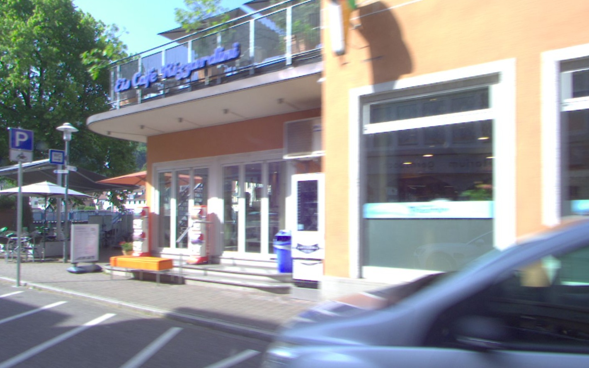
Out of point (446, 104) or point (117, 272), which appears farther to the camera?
point (117, 272)

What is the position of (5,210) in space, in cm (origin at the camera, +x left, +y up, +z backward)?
(1695, -148, -2374)

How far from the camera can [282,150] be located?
328 inches

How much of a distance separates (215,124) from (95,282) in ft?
13.6

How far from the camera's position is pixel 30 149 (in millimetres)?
8675

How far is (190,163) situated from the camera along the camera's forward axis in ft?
32.1

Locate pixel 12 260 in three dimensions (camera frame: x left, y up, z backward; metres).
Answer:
(8.70, -2.28, -12.43)

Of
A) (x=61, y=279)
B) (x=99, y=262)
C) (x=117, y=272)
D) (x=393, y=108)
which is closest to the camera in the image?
(x=393, y=108)

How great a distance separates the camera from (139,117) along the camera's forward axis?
9.14 m

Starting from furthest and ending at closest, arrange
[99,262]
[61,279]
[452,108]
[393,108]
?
1. [99,262]
2. [61,279]
3. [452,108]
4. [393,108]

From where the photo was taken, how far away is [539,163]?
15.2 feet

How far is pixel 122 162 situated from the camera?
2147 centimetres

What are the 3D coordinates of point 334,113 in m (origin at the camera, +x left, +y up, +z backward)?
(-0.59, 0.99, -6.09)

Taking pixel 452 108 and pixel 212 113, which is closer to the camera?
pixel 452 108

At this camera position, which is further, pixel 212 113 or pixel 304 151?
pixel 212 113

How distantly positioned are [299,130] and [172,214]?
17.7ft

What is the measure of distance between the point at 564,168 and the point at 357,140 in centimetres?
252

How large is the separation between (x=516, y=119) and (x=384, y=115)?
184 centimetres

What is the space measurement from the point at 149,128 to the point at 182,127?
37.9 inches

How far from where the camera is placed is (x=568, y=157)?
455 cm

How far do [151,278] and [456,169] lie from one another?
28.4 ft

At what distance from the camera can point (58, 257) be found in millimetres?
14351

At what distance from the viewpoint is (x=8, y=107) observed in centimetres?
2210
